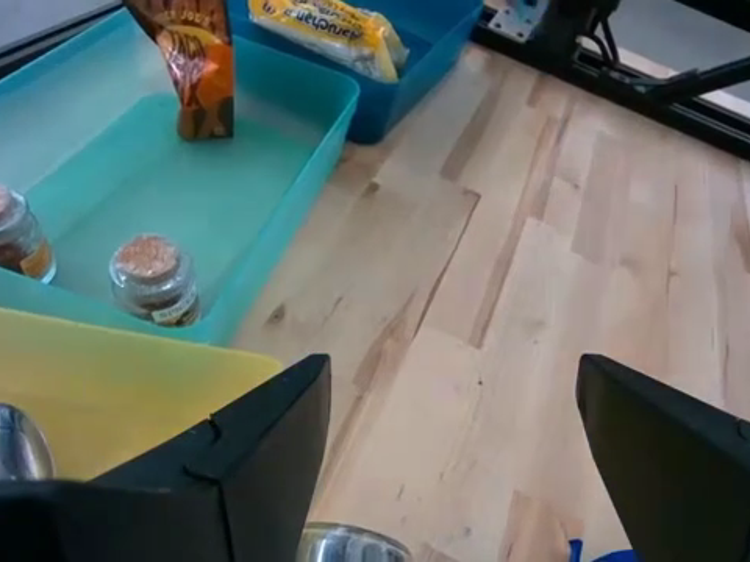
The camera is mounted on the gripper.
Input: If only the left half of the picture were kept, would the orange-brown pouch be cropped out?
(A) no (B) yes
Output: A
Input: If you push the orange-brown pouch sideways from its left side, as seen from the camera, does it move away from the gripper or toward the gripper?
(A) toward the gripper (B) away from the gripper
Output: A
